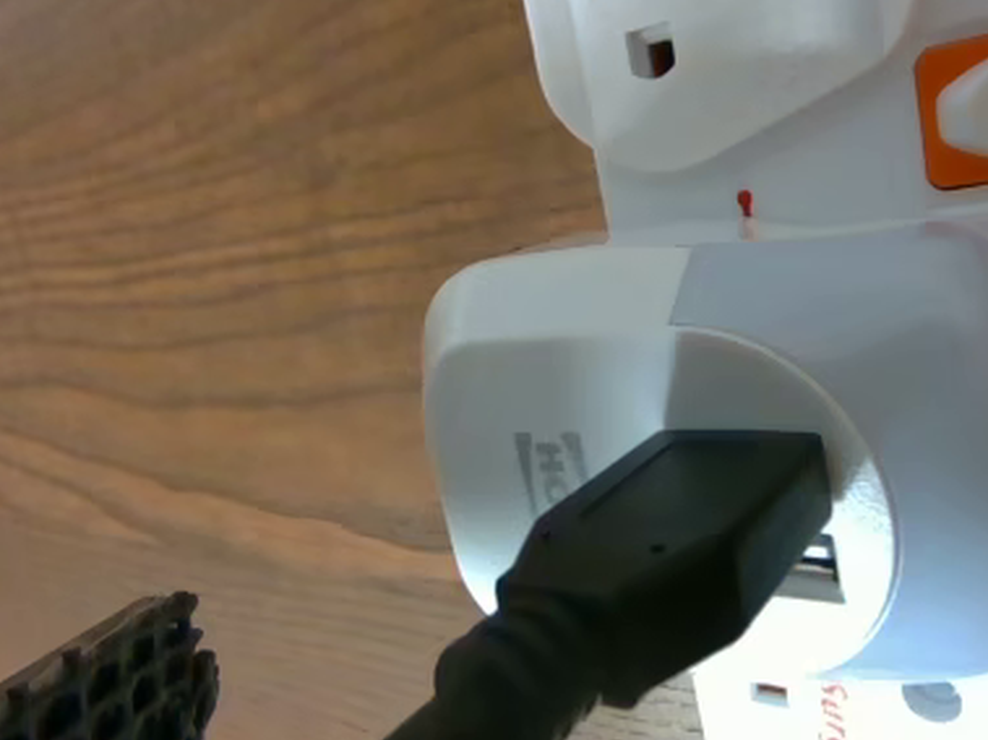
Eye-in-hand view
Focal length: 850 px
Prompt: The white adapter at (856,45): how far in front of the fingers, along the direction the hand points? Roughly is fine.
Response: 0.02 meters along the approach axis.

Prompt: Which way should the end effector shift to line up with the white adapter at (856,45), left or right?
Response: Easy: right.

